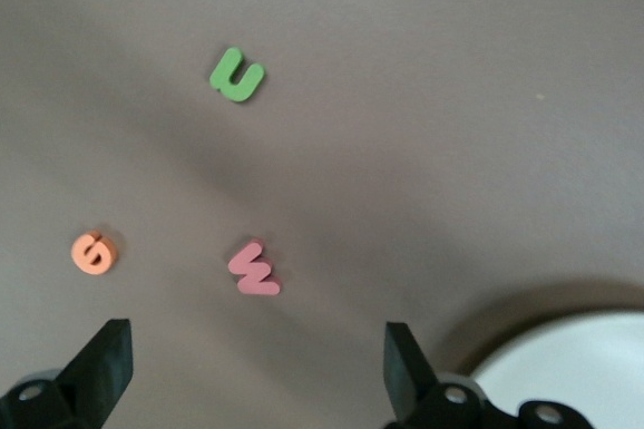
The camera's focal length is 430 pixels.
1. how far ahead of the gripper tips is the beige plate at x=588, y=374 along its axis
Approx. 0.086 m.
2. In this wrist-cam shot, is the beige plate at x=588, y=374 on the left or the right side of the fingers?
Right.
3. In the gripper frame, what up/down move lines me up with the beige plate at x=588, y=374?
Down 0.072 m.
